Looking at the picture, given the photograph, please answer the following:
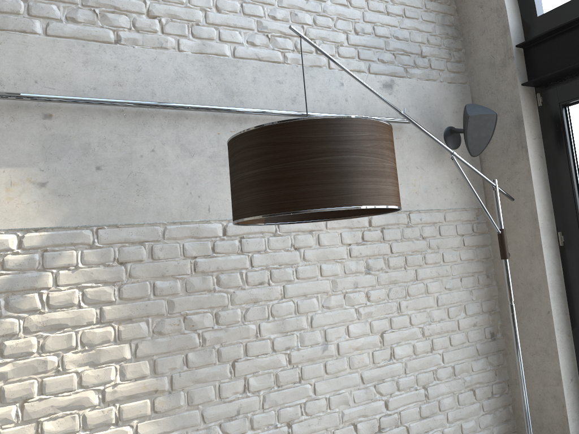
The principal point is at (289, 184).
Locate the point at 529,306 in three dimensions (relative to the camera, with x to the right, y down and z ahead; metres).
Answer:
(1.36, 0.69, 2.84)

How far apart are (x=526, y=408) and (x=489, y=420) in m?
0.44

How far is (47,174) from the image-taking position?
196 cm

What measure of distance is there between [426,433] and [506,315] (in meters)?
0.85

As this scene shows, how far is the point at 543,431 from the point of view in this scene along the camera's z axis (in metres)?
2.77

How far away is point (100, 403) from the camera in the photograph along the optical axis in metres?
1.93

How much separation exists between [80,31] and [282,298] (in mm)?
1472

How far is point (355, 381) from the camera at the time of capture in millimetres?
2461

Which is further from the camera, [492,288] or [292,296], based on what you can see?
[492,288]

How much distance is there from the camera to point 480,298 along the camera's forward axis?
2.95 metres

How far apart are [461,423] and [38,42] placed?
2.80 meters

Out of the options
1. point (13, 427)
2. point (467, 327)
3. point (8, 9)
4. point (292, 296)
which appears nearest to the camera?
point (13, 427)

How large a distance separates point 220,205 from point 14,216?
82 cm

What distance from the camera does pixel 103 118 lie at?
2091 millimetres

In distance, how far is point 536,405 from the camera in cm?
280

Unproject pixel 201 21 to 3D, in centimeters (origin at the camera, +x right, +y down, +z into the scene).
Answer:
(-42, -77, 238)

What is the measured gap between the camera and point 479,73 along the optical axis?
123 inches

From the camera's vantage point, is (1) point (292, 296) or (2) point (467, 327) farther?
(2) point (467, 327)

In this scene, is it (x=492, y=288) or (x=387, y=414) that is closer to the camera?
(x=387, y=414)

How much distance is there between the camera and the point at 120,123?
2121 mm

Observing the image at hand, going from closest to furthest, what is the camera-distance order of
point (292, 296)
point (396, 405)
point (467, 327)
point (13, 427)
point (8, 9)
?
point (13, 427), point (8, 9), point (292, 296), point (396, 405), point (467, 327)

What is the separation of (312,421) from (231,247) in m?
0.90

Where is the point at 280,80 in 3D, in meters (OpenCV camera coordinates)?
(-0.05, -0.53, 2.53)
